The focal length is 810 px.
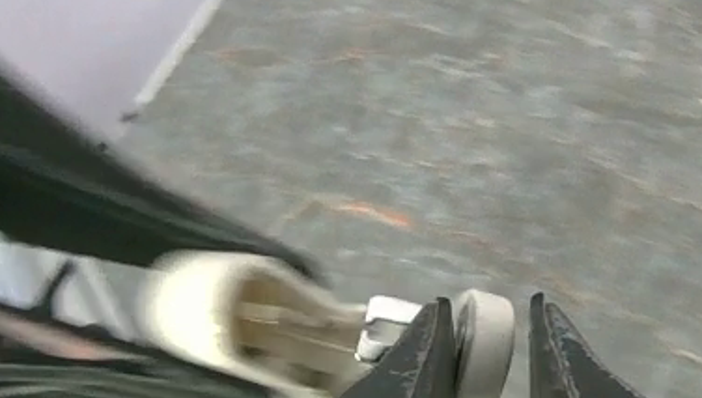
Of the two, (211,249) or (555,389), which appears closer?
(555,389)

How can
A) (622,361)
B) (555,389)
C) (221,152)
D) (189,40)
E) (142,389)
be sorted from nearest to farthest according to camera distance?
(555,389), (142,389), (622,361), (221,152), (189,40)

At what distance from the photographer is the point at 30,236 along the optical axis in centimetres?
18.7

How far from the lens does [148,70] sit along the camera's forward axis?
0.712 meters

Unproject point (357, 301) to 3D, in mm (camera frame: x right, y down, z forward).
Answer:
(5, 52, 410)

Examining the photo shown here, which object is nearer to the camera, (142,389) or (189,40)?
(142,389)

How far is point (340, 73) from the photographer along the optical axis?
1.608 ft

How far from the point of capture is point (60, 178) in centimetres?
15.7

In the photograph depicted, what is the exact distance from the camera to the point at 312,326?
0.526 ft

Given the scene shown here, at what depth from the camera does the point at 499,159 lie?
0.384 m

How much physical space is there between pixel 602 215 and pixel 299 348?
212 mm

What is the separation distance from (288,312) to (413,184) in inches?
10.37

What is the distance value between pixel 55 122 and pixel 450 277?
9.71 inches

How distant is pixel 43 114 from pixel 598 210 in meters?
0.241

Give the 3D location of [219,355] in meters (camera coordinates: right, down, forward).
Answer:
(-0.023, 0.028, 0.152)

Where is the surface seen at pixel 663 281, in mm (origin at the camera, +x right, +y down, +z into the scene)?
(124, 33, 303)

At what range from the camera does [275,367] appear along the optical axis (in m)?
0.158

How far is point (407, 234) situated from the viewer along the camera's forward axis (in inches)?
15.98

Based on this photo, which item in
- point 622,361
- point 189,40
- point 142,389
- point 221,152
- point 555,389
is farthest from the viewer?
point 189,40

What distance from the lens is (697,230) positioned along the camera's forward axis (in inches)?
11.89

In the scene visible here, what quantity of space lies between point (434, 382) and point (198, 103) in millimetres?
494

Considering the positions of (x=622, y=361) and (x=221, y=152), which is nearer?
(x=622, y=361)

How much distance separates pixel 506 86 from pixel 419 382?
314 millimetres
